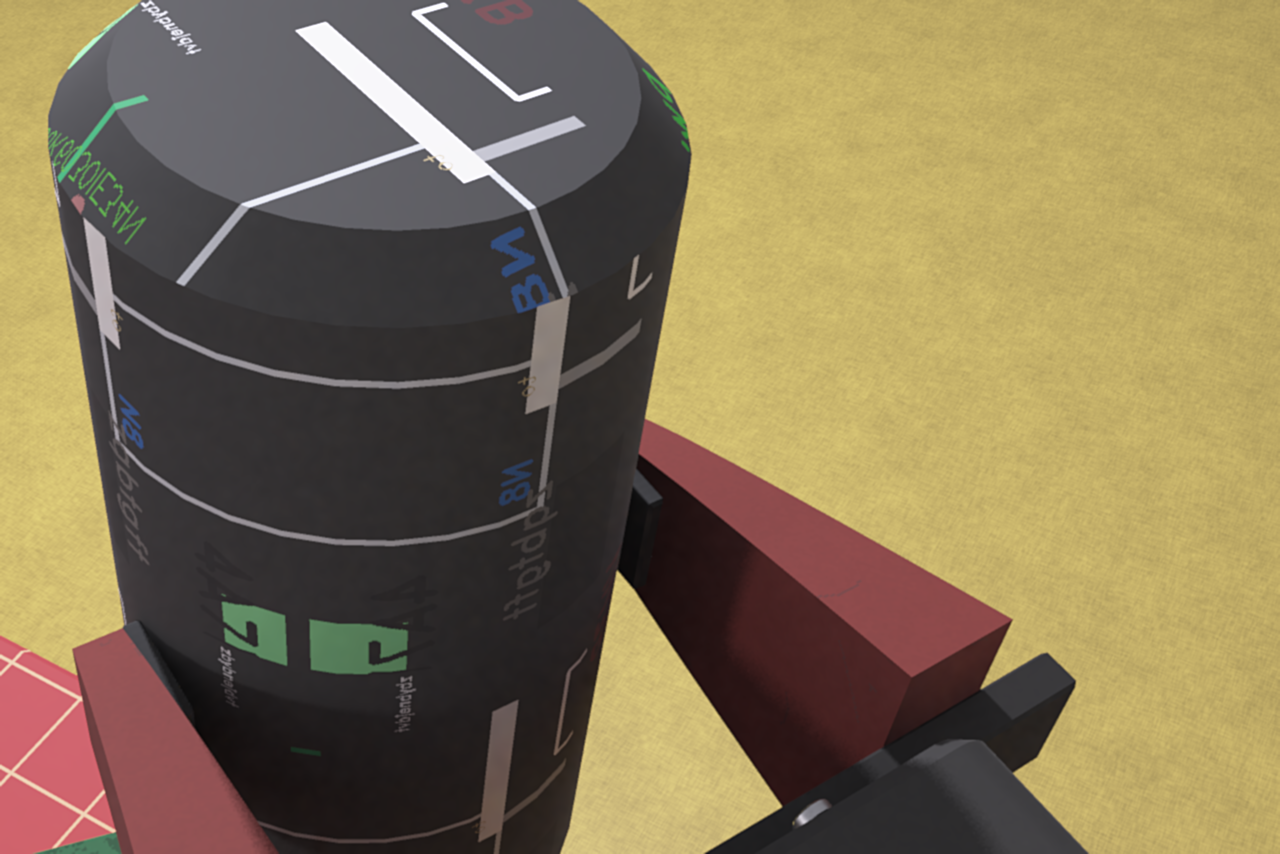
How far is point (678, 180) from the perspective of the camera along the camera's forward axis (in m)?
0.16

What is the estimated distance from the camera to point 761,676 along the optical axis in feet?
0.67

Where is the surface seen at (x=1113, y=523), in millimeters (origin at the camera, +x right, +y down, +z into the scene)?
(498, 102, 1659)

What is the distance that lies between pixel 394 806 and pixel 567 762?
0.03 m

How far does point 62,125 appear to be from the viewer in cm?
14.9

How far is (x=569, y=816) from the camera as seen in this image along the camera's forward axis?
9.28 inches

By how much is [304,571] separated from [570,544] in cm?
2.9

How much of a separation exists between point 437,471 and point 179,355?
0.03 meters

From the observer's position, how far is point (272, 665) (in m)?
0.17

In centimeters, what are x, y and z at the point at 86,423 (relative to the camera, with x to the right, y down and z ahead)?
(-64.8, -0.4, 184.5)

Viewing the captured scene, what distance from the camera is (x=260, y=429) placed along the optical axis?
14.7 cm

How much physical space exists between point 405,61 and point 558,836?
12.2 cm

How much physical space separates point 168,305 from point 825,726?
97mm

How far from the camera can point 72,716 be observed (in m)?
0.43

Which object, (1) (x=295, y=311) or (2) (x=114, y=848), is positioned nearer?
(1) (x=295, y=311)

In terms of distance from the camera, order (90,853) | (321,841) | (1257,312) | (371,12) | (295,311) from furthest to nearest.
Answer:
(1257,312) > (90,853) > (321,841) > (371,12) > (295,311)

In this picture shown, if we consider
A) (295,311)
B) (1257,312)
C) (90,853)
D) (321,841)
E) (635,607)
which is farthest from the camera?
(1257,312)

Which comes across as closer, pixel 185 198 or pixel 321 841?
pixel 185 198

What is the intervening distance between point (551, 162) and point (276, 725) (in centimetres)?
7.5

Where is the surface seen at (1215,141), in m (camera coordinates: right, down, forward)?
(0.766, -0.380, 2.097)

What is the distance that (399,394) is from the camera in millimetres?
143

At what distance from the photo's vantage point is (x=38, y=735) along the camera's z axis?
42.4 cm
